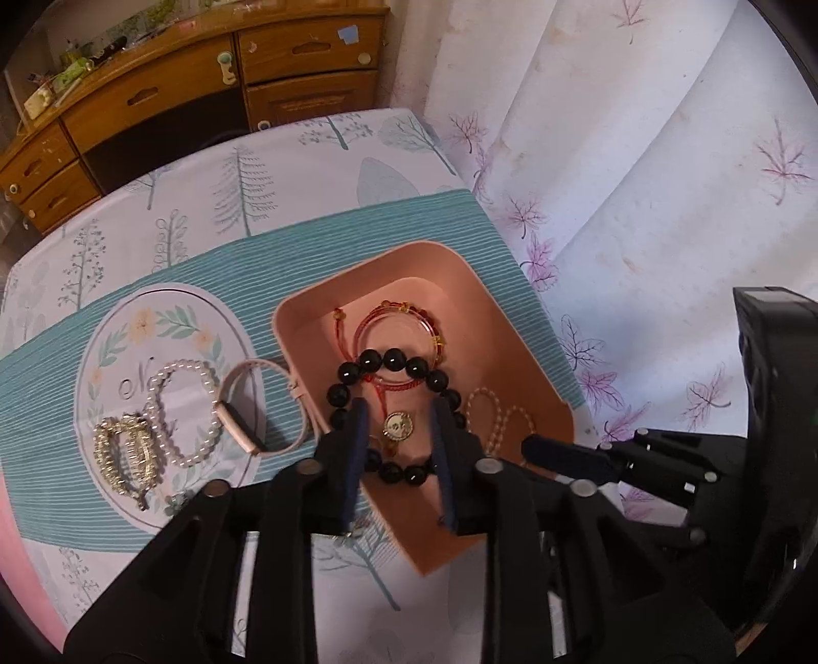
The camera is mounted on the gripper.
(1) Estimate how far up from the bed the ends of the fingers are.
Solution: 0.079 metres
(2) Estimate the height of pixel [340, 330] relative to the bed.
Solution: 0.000 metres
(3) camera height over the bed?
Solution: 0.212 metres
